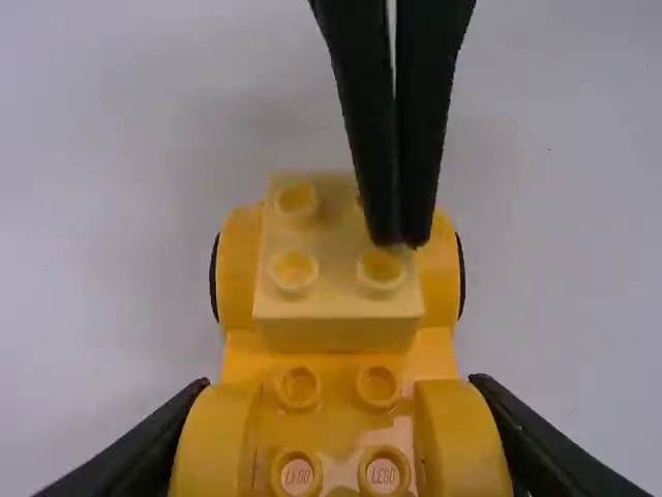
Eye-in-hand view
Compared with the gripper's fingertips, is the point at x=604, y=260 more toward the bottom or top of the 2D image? top
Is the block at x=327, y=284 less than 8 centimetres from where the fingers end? yep
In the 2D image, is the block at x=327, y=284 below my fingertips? nope
